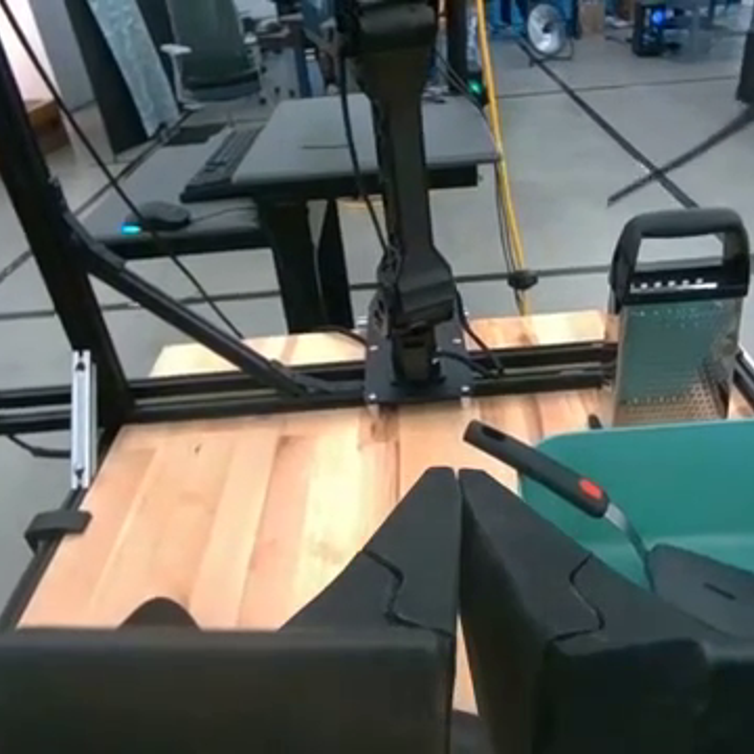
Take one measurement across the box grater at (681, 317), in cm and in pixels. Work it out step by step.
True size: about 11.6 cm
Edges: (613, 314), (738, 320)
Apparent size = sqrt((738 - 613)^2 + (320 - 314)^2) = 125 px
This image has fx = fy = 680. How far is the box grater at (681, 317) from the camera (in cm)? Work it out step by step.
Distance = focal length * true size / apparent size = 680 * 11.6 / 125 = 63.1 cm
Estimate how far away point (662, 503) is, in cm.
56.9
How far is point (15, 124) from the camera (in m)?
0.63
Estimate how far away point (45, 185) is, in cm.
65.9
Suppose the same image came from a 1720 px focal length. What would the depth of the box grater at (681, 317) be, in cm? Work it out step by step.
Distance = focal length * true size / apparent size = 1720 * 11.6 / 125 = 159.6 cm
